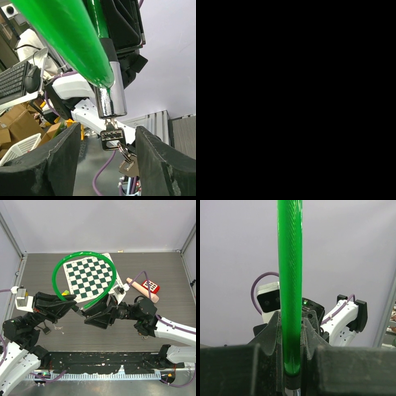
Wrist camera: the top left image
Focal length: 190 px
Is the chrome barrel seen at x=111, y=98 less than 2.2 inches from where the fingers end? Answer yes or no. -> yes
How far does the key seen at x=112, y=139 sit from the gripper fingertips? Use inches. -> 0.5
